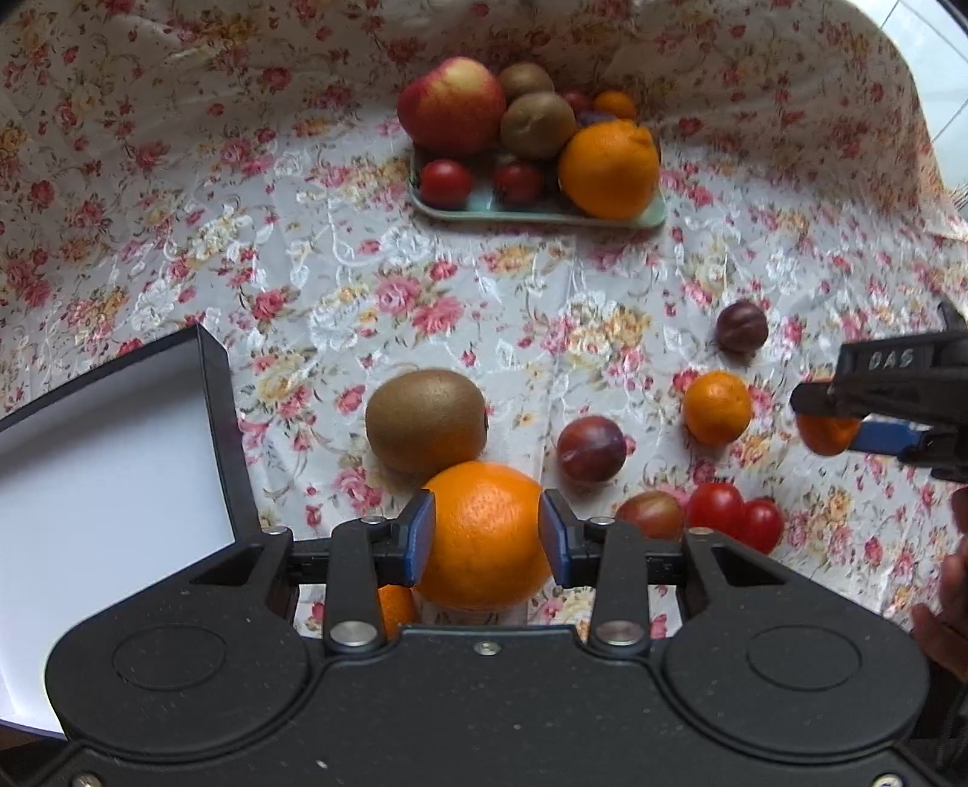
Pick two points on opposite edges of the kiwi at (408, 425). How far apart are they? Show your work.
True size ≈ 5.5 cm
Endpoints: (366, 433), (484, 411)
Size in the image = √((484 − 366)² + (433 − 411)²) = 120 px
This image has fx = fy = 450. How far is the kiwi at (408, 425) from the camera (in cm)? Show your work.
Depth = focal length × true size / size in the image = 450 × 5.5 / 120 = 20.6 cm
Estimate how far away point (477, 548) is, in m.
0.163
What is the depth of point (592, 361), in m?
0.258
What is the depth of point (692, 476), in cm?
24.0
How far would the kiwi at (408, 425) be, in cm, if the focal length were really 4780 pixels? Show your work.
Depth = focal length × true size / size in the image = 4780 × 5.5 / 120 = 219.1 cm
